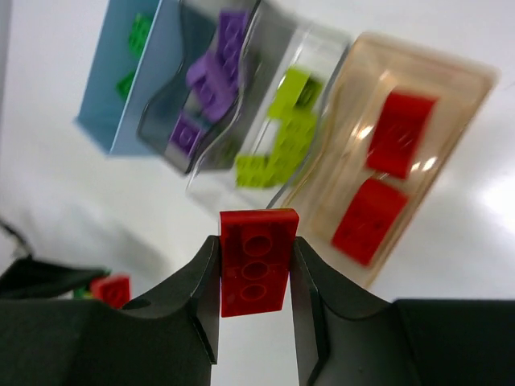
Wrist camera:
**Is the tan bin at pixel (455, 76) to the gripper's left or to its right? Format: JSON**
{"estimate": "right"}

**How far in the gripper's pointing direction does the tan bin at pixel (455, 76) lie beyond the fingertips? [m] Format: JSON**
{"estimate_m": 0.126}

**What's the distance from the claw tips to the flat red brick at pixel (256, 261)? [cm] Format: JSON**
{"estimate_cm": 1.2}

